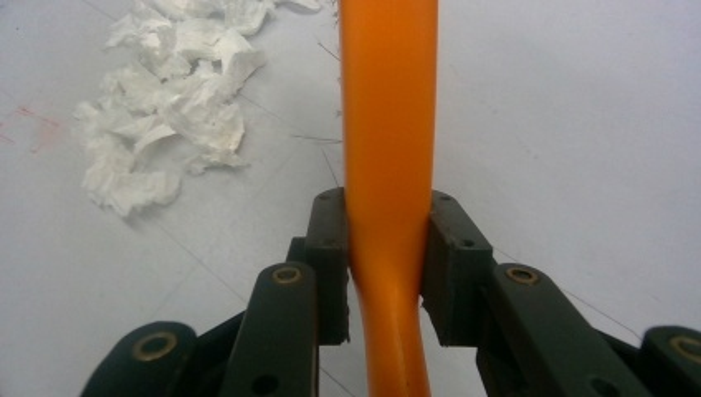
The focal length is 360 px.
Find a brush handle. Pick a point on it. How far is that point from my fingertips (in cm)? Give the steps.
Where the fingertips would meet: at (378, 219), depth: about 11.2 cm
Brush handle: at (389, 124), depth: about 8.5 cm
Forward = object depth - fingertip depth = 8.5 - 11.2 = -2.7 cm
Right of the fingertips: about 0.0 cm
Down from the fingertips: about -2.4 cm
Total distance = sqrt(forward^2 + right^2 + down^2) = sqrt((-2.7)^2 + 0.0^2 + (-2.4)^2) = 3.6 cm
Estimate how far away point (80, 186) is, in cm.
21.7
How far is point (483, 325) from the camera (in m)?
0.08
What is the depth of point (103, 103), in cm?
23.9
